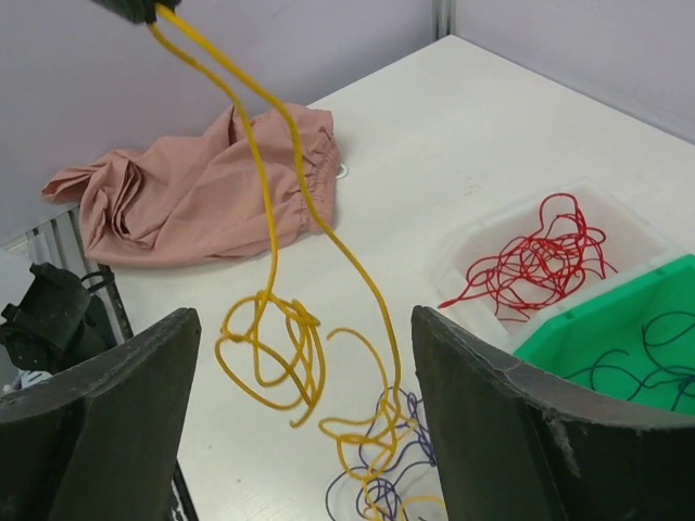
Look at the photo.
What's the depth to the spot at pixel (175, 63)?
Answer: approximately 66.7 cm
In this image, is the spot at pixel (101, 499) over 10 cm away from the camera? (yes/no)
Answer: no
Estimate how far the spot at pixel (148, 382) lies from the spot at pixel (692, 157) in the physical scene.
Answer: approximately 69.0 cm
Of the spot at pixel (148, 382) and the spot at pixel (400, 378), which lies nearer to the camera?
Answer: the spot at pixel (148, 382)
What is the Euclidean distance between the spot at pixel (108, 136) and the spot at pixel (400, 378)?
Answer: approximately 55.1 cm
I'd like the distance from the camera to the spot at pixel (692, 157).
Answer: approximately 59.6 cm
